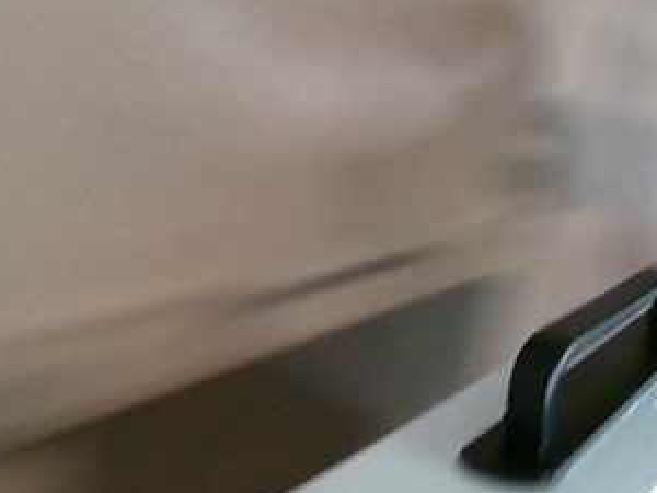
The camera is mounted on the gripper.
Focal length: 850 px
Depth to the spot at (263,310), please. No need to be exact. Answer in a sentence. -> The spot at (263,310) sits about 386 mm away.
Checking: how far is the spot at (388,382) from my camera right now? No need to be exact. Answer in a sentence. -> The depth is 495 mm.
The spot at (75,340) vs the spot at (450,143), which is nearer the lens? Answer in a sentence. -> The spot at (75,340) is closer to the camera.
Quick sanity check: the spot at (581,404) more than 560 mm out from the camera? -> nope
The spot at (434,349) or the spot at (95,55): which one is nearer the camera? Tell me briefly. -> Closer: the spot at (95,55)
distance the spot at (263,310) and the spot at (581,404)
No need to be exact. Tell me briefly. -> Close to 144 mm.
